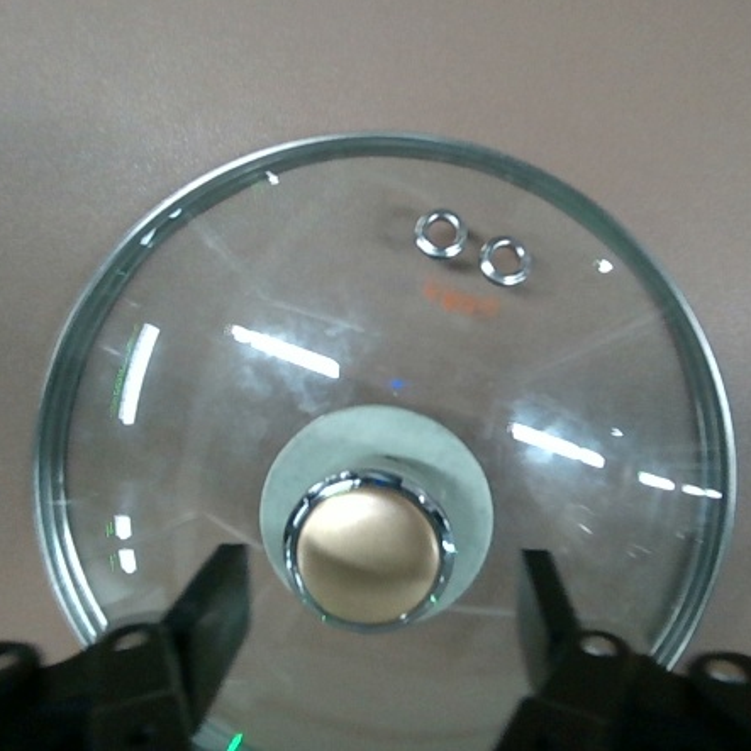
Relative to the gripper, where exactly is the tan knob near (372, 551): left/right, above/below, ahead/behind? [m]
To get to the tan knob near (372, 551): 0.003 m left, 0.011 m up and 0.005 m forward.

